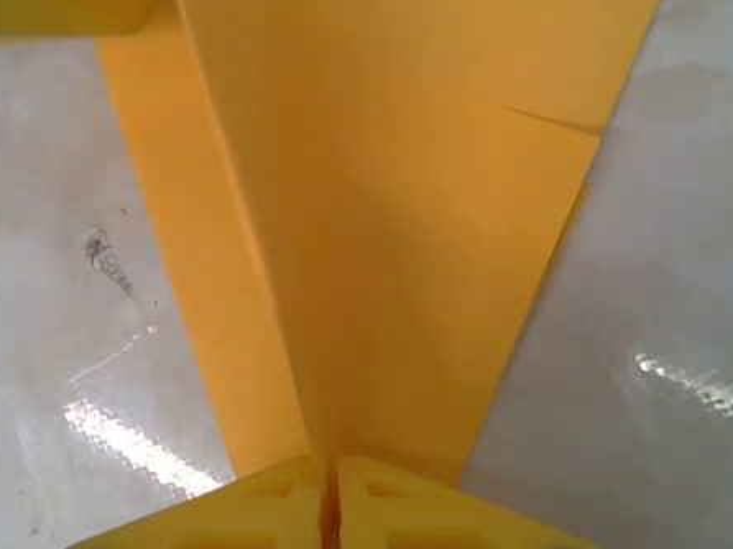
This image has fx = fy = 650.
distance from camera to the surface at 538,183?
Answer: 3.7 inches
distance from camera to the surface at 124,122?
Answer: 4.1 inches
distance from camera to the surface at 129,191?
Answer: 4.2 inches
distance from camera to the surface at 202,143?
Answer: 4.0 inches
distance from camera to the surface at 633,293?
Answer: 3.6 inches
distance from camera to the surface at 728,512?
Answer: 3.5 inches
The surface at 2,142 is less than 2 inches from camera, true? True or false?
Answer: False
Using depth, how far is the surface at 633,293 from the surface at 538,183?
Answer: 0.8 inches
